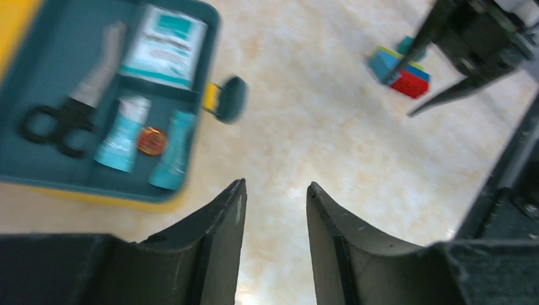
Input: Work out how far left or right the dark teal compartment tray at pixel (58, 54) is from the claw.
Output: 20.3 centimetres to the left.
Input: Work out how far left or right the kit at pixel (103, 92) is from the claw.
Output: 15.9 centimetres to the left.
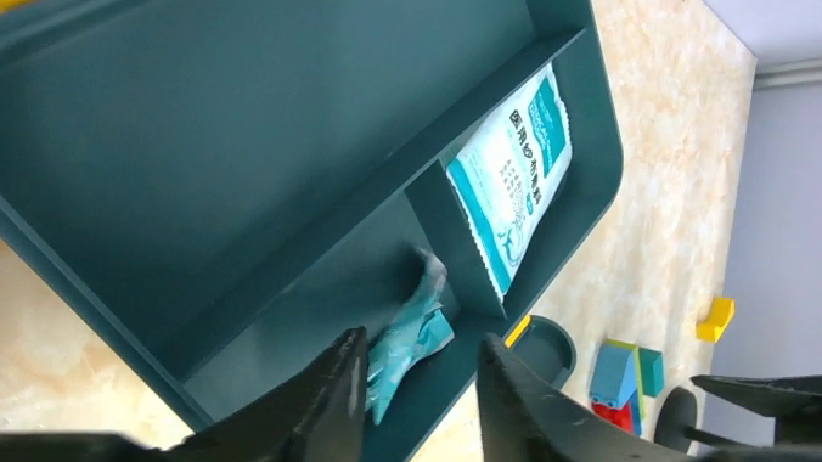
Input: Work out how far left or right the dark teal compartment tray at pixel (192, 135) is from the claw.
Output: 6.0 centimetres to the left.
